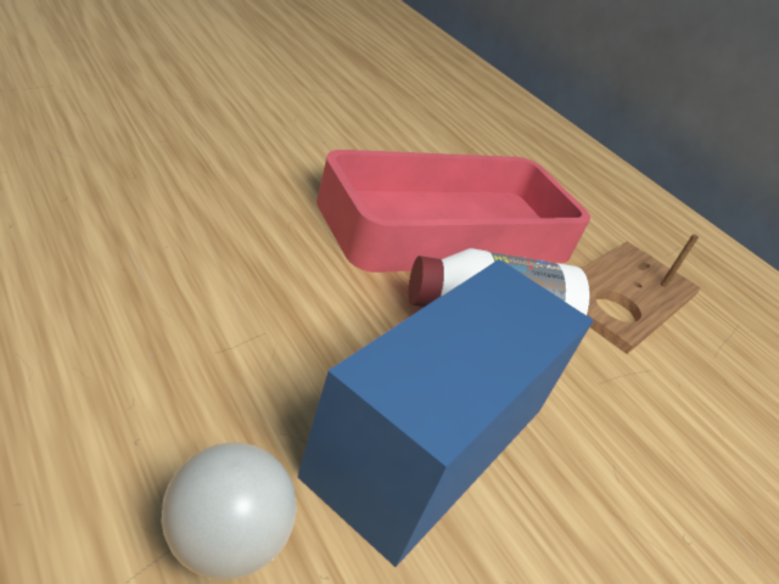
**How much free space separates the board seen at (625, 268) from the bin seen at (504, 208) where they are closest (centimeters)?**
1.5 centimetres

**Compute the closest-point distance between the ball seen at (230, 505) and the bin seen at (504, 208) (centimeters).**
18.5 centimetres

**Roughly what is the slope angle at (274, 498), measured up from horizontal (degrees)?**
39 degrees

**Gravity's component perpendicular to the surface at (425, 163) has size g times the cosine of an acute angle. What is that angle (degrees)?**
88 degrees

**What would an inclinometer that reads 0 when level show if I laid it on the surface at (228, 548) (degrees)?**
64 degrees

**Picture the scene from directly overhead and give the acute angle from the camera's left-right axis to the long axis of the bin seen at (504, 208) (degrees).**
23 degrees

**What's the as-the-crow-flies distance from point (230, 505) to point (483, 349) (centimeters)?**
12.5 centimetres

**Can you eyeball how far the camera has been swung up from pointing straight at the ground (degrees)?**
53 degrees

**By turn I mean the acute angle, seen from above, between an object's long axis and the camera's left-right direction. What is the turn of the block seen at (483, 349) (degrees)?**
51 degrees

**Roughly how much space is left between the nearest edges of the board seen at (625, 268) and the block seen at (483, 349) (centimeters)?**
9.9 centimetres

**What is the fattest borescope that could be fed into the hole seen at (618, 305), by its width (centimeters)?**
3.4 centimetres

